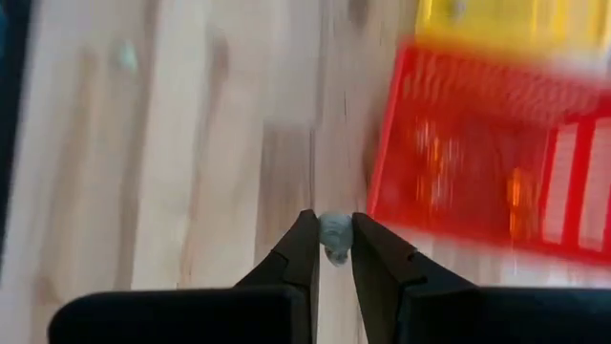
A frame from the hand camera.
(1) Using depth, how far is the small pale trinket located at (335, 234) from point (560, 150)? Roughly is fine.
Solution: 217 millimeters.
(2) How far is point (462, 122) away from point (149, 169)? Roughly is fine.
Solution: 237 millimeters.
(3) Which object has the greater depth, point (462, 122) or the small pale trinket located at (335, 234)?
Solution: Point (462, 122).
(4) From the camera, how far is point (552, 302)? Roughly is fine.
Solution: 35 millimeters.
